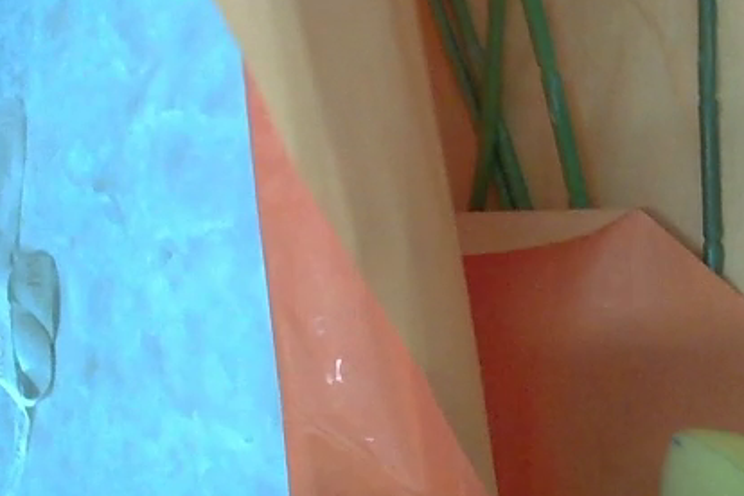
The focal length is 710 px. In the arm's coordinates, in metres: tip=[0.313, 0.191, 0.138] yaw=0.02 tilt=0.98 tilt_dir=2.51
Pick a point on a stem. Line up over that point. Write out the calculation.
Stem: pixel (714, 103)
Spot straight below the gripper: (705, 362)
Error right in the picture ≈ 0.005 m
Error up in the picture ≈ 0.065 m
Picture right, in the arm's axes = (cos(yaw), sin(yaw)) = (cos(0.02), sin(0.02)) = (1.000, 0.020)
Picture up, in the arm's axes = (-sin(yaw), cos(yaw)) = (-0.020, 1.000)
Move = error right × picture right + error up × picture up = 0.005 × (1.000, 0.020) + 0.065 × (-0.020, 1.000) = (0.004, 0.065) m
Target = tip + move = (0.313, 0.191) + (0.004, 0.065) = (0.317, 0.256) m
Distance to move = √(0.004² + 0.065²) = 0.065 m
Already lined up (within 0.02 m)? 0.065 ≥ 0.02, so no
